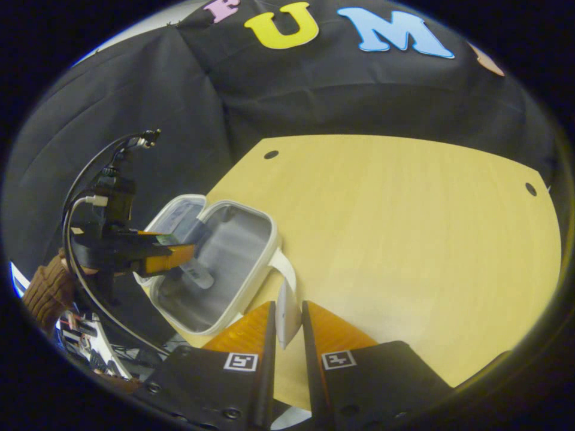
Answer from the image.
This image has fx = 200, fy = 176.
The point at (371, 346) — depth? Round it. 3 inches
Which is at a greater distance from the camera, the point at (438, 188) or the point at (423, 262)? the point at (438, 188)
From the camera, how far is the point at (244, 175)? Round it. 26 inches
Estimate depth: the point at (317, 370). Round it. 2 inches
